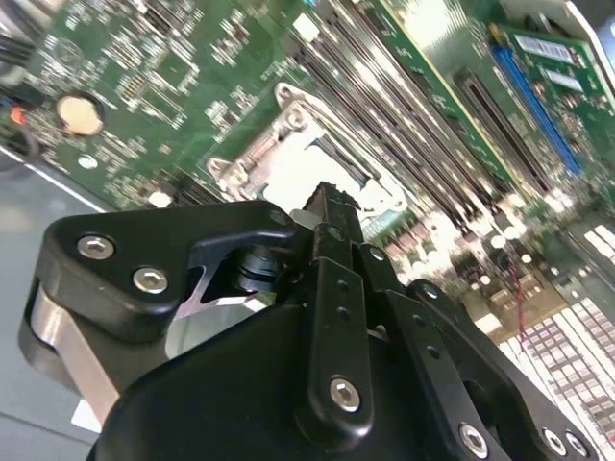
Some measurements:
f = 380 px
1. How far apart are the surface at x=395, y=238 and the surface at x=381, y=339 in real space, point to point? Roughly is fine. Don't use digits.
One hundred fifty-eight millimetres.
2. The surface at x=155, y=146 or the surface at x=114, y=375, farther from camera?
The surface at x=155, y=146.
3. Of the surface at x=425, y=44 and the surface at x=264, y=177, is the latter farther from the camera? True or false?
True.
4. Report the depth value at the surface at x=395, y=238. Roughly is fine. Don't use digits.
Two hundred forty-three millimetres.
5. depth of the surface at x=108, y=396
Roughly is fine. Don't use digits.
Sixty-two millimetres.
6. Say the depth of the surface at x=381, y=339. Roughly is fine. Don't use digits.
Ninety-one millimetres.
